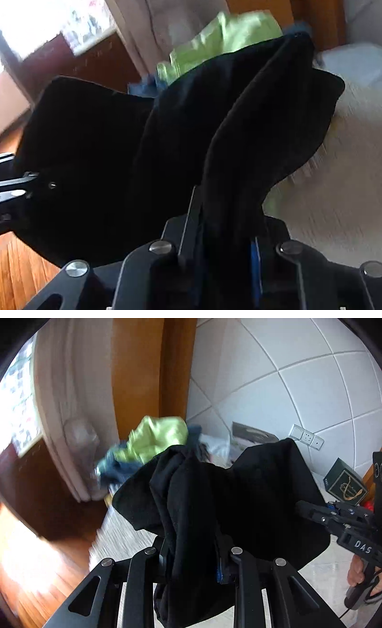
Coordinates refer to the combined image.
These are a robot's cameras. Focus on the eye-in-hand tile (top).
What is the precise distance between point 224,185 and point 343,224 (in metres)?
0.310

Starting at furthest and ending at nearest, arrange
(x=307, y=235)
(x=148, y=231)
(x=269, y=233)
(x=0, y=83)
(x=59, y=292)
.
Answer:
(x=0, y=83)
(x=307, y=235)
(x=148, y=231)
(x=269, y=233)
(x=59, y=292)

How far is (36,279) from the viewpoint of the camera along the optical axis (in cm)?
140.6

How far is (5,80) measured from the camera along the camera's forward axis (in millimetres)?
2583

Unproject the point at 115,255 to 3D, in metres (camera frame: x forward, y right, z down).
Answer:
(0.184, -0.055, 0.073)

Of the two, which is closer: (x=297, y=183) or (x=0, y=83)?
(x=297, y=183)

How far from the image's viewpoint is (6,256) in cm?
163.3

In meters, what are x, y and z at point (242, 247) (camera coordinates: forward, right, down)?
(0.094, 0.018, 0.033)

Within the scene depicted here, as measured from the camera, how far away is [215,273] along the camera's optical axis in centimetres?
9.6

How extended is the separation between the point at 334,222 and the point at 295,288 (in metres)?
0.319

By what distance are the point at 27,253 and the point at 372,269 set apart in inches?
80.99

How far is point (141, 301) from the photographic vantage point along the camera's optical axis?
0.060 m

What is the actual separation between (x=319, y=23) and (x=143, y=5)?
1.030m

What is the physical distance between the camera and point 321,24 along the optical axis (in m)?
0.733

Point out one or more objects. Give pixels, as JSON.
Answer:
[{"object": "black garment", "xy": [178, 136]}]

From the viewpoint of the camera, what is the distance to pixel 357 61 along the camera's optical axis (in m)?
0.513

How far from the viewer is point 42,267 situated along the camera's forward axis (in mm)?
1464

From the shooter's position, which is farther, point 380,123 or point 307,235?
point 380,123
